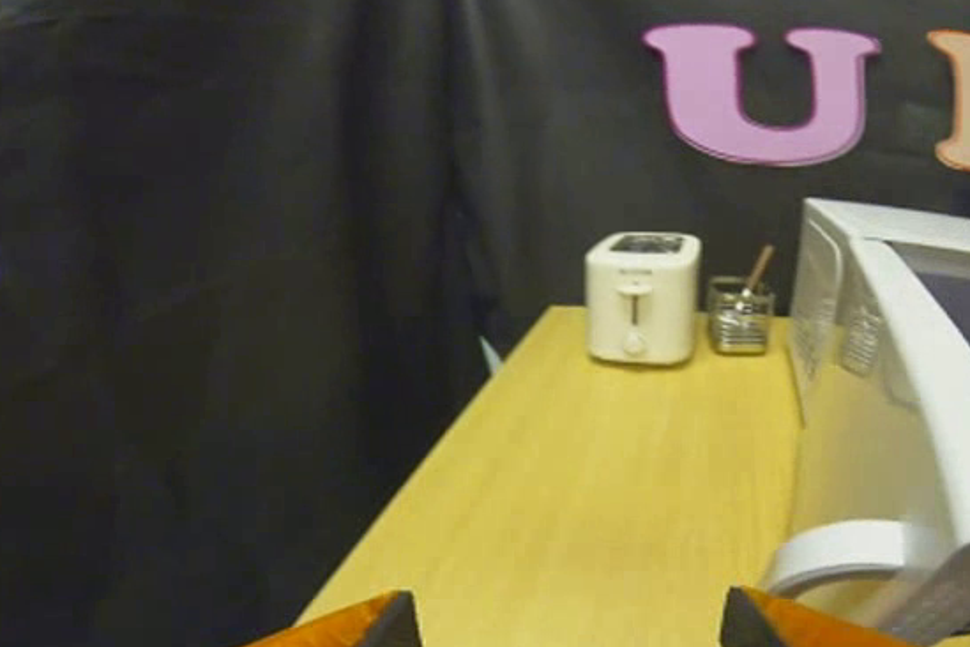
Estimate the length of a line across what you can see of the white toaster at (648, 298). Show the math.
Actual size ~ 12.3 cm
Edges: (587, 298), (697, 298)
Size in the image = 697 - 587 = 110 px
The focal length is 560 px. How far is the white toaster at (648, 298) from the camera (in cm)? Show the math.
Distance from the camera = focal length * actual size / size in the image = 560 * 12.3 / 110 = 62.6 cm
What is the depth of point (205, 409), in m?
0.481
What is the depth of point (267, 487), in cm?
56.9
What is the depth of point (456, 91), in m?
0.735
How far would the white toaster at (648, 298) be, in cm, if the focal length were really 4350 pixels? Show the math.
Distance from the camera = focal length * actual size / size in the image = 4350 * 12.3 / 110 = 486.4 cm
